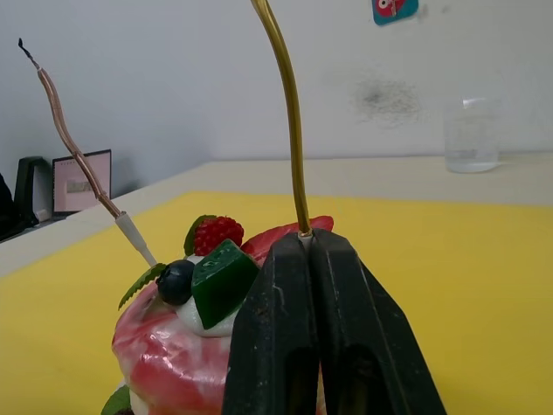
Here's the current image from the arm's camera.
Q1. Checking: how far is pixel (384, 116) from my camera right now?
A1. About 62.1 cm from the camera.

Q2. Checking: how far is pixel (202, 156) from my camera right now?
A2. About 94.1 cm from the camera.

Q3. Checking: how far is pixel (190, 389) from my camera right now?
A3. About 9.9 cm from the camera.

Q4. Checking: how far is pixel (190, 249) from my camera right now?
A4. About 13.7 cm from the camera.

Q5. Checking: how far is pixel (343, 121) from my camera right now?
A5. About 66.9 cm from the camera.

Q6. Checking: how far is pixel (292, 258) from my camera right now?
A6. About 7.9 cm from the camera.

